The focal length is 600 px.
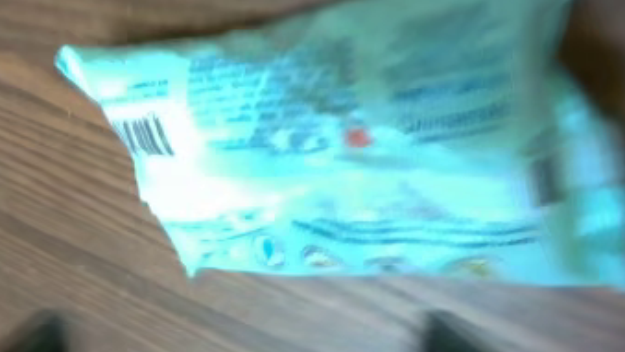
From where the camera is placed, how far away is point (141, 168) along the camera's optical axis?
15.6 centimetres

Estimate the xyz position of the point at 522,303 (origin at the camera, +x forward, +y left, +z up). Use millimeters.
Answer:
(169, -55, -33)

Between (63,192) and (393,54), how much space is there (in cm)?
14.5

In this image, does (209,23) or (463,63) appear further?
(209,23)

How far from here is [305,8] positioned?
15.0cm

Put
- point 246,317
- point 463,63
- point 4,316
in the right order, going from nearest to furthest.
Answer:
point 463,63
point 246,317
point 4,316

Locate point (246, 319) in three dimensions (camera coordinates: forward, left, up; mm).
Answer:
(210, 24, -49)

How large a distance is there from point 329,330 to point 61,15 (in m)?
0.13

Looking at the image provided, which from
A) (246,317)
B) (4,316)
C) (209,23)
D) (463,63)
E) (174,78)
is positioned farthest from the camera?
(4,316)

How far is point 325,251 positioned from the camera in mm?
158

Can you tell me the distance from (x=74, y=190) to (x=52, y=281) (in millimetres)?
53

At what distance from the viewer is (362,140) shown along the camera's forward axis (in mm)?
129

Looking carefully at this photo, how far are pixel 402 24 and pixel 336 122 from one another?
2.4cm

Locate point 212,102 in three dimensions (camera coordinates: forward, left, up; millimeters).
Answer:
(137, 23, 17)

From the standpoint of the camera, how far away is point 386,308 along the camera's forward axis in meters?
0.19

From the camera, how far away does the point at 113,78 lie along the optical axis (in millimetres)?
144

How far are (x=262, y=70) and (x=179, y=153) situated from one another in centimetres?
3.1

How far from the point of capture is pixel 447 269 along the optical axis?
153 mm

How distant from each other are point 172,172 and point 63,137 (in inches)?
2.84

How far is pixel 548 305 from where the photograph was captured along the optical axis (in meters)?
0.17

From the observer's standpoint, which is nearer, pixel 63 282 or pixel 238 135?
pixel 238 135

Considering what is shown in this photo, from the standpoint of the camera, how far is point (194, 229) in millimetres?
165

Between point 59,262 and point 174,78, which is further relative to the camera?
point 59,262
